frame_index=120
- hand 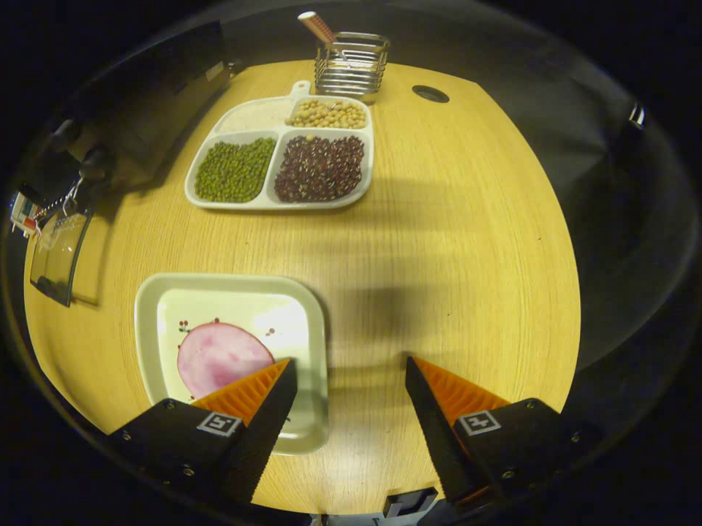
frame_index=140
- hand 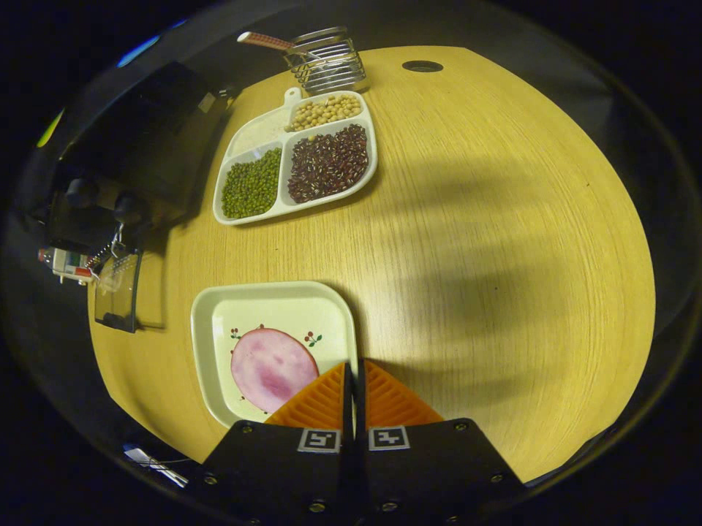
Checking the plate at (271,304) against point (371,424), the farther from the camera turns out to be the plate at (271,304).
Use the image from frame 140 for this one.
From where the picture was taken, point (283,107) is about 0.196 metres away.
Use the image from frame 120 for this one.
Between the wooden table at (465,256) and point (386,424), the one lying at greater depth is the wooden table at (465,256).
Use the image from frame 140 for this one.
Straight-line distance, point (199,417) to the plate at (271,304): 0.205 metres.
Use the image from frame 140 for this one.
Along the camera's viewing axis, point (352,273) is 0.153 metres out.
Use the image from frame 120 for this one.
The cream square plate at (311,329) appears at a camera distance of 0.142 metres.
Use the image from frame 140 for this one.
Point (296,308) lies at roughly 0.157 metres from the camera.
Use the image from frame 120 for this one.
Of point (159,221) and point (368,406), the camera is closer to point (368,406).
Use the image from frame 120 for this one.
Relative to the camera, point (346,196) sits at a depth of 0.157 metres.
